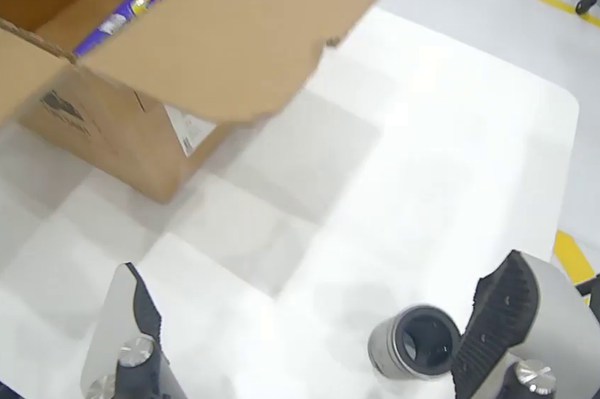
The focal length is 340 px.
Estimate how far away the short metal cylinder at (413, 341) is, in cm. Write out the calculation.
True span ≈ 4.9 cm
Edges: (413, 307), (414, 378)
Apparent span = sqrt((414 - 413)^2 + (378 - 307)^2) = 71 px
Distance = focal length * true span / apparent span = 340 * 4.9 / 71 = 23.5 cm
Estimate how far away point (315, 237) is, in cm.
32.8
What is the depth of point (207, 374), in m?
0.28
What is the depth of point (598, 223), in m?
1.16
